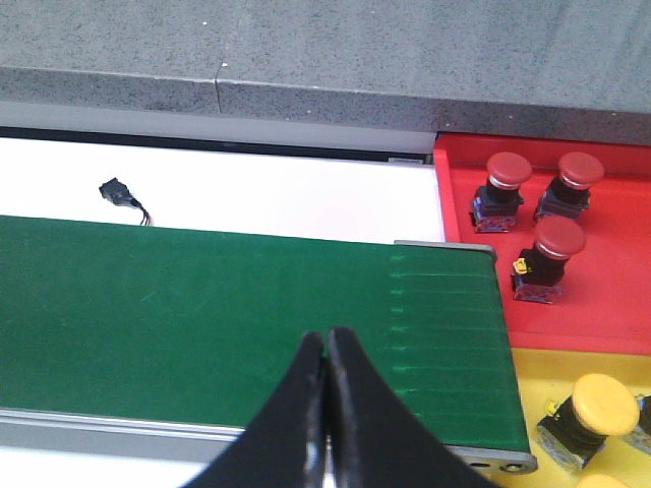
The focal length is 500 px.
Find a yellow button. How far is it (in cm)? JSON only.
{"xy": [606, 409], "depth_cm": 30.1}
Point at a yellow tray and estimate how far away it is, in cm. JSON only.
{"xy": [547, 373], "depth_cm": 38.7}
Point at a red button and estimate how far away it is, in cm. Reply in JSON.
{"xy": [559, 234], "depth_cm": 39.0}
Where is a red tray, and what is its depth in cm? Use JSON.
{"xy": [602, 312], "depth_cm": 43.2}
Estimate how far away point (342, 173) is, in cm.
54.1
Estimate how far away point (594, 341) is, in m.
0.38
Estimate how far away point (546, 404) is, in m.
0.38
